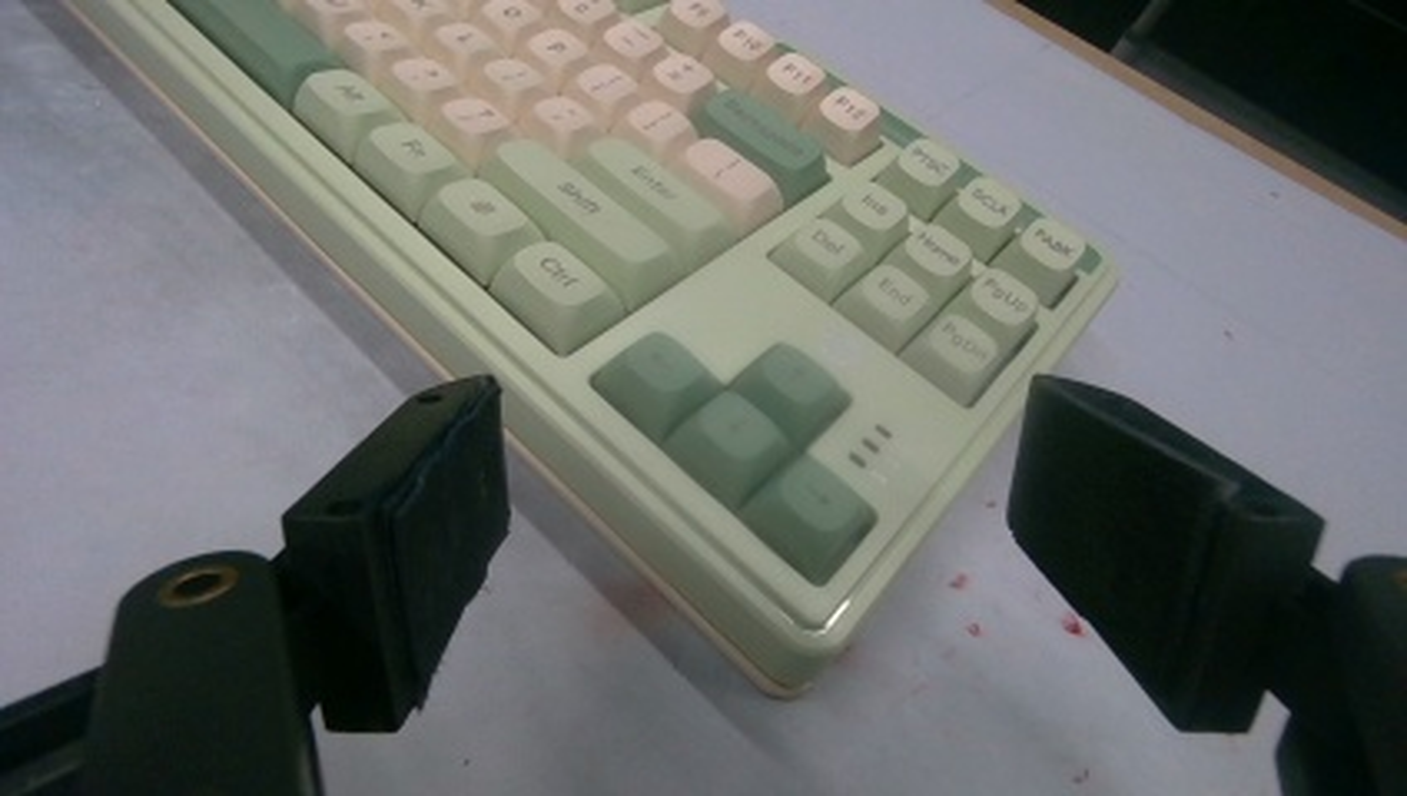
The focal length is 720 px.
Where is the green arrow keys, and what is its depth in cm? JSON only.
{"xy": [741, 436], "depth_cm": 13.0}
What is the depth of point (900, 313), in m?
0.159
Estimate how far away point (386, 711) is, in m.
0.070
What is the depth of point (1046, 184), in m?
0.281
